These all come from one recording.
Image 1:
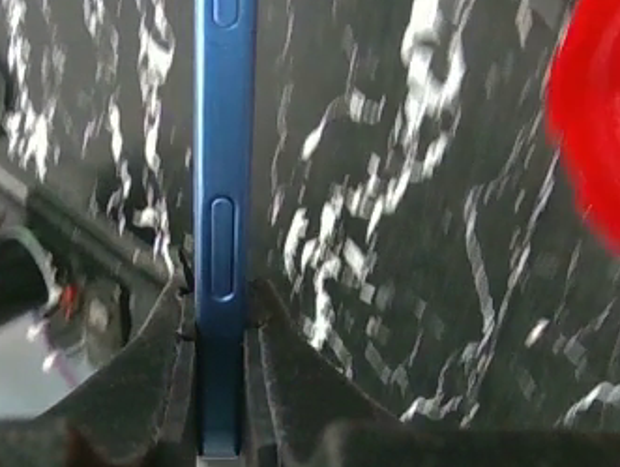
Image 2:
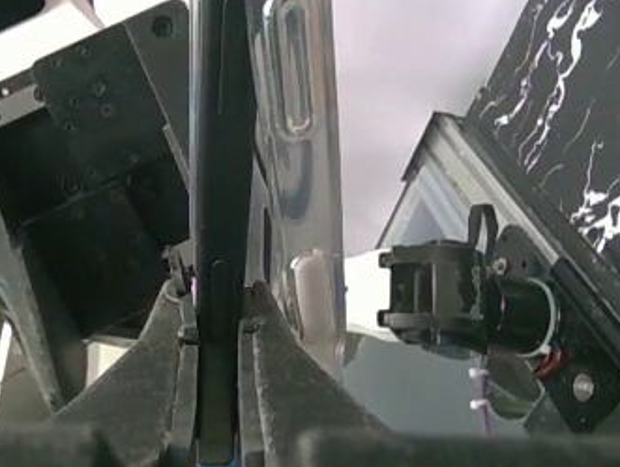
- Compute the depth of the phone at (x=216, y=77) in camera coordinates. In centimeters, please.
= 10.0
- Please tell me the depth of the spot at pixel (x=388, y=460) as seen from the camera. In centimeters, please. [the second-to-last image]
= 3.9
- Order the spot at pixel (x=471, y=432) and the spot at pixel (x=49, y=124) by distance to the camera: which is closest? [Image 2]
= spot at pixel (x=49, y=124)
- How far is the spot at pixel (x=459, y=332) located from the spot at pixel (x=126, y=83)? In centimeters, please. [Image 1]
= 21.9
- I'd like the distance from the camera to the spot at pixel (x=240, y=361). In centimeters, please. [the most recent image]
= 10.0
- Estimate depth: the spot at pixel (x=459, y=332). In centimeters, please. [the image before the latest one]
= 30.7
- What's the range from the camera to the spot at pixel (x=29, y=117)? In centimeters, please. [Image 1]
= 48.3
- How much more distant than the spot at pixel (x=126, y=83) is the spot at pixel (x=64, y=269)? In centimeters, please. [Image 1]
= 13.2
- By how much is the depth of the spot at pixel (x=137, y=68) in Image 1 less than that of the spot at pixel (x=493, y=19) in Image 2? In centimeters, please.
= 40.6
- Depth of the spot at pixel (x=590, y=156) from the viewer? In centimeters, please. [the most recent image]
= 62.4
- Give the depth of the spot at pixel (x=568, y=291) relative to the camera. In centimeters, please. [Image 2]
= 62.4
